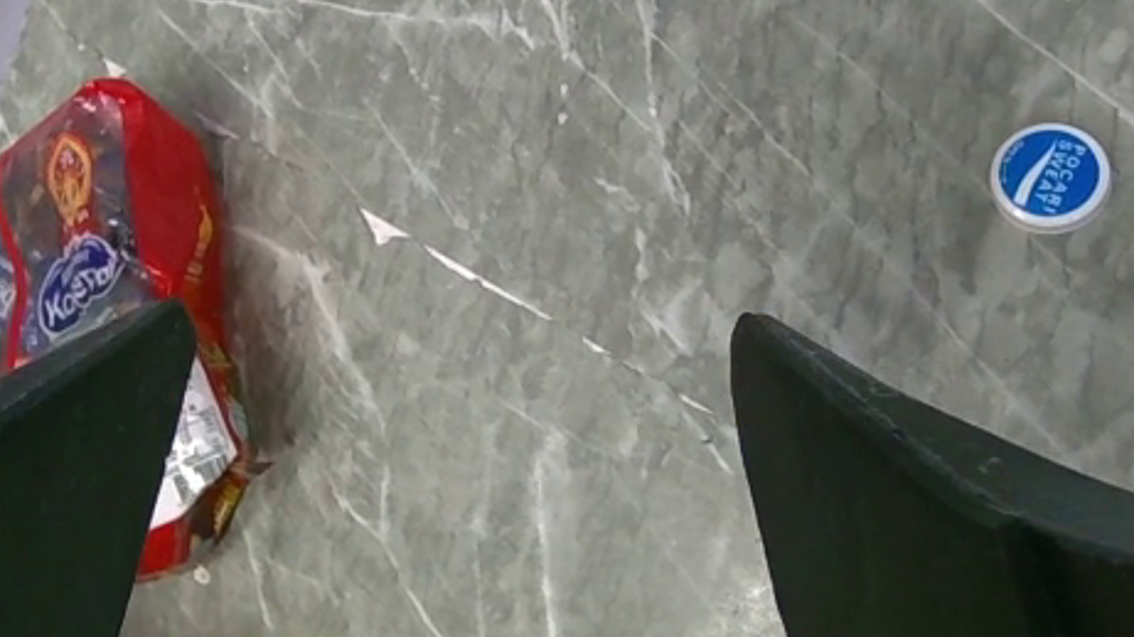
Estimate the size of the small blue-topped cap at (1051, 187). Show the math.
True size ≈ 3.0 cm
Edge pixels: (1051, 124), (1051, 232)
Size in pixels = 232 - 124 = 108 px
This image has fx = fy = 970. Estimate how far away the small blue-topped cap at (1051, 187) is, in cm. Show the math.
Distance from the camera = focal length × true size / size in pixels = 970 × 3.0 / 108 = 26.9 cm
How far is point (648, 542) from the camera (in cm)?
32.5
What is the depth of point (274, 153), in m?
0.431
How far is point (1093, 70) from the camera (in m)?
0.275
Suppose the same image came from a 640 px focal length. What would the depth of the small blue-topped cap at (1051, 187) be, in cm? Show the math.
Distance from the camera = focal length × true size / size in pixels = 640 × 3.0 / 108 = 17.8 cm
